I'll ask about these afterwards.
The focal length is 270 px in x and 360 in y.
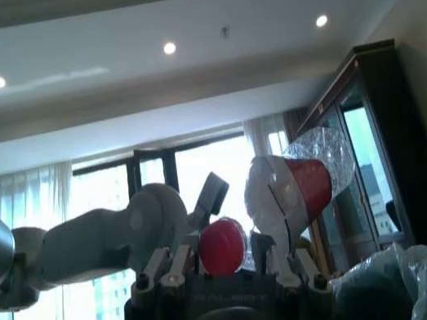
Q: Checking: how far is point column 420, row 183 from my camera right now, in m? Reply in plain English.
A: Approximately 2.19 m.
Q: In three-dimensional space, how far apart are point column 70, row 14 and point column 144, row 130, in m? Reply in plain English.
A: 1.44 m or so.
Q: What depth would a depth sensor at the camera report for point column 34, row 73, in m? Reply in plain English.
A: Its depth is about 2.28 m.
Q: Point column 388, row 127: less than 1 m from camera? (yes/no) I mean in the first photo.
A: No.
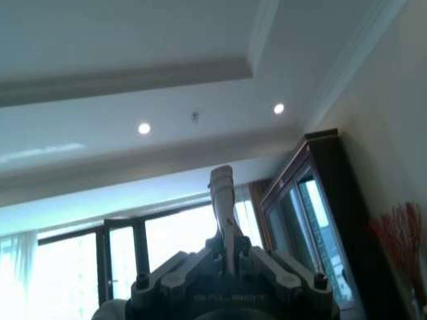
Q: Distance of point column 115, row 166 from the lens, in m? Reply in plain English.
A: It's roughly 3.00 m from the lens.
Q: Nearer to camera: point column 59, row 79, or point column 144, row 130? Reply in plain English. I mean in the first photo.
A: It looks like point column 59, row 79 is nearer.
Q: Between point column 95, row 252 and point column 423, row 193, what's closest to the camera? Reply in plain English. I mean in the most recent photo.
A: Point column 423, row 193 sits closer.
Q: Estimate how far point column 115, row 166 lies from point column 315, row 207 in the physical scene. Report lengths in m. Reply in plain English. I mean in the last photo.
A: Around 2.25 m, point to point.
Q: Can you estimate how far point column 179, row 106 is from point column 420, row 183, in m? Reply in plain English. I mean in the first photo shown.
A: Best guess: 2.30 m.
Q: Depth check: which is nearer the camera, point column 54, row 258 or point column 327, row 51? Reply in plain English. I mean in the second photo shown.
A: Point column 327, row 51 is in front.
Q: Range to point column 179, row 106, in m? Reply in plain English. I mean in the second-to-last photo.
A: Around 2.98 m.
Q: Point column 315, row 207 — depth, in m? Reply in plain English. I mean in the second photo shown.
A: Roughly 2.89 m.
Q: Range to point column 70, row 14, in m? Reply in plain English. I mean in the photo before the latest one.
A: 1.91 m or so.
